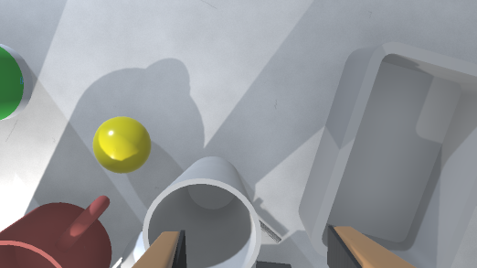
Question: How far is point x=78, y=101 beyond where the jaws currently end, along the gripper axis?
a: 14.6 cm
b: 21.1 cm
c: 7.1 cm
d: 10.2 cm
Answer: b: 21.1 cm

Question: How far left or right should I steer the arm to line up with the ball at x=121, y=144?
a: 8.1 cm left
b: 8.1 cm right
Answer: a: 8.1 cm left

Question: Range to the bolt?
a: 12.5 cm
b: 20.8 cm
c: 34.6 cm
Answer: c: 34.6 cm

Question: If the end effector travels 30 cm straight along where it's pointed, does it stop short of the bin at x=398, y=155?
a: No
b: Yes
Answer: a: No

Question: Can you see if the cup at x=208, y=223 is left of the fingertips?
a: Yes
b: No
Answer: a: Yes

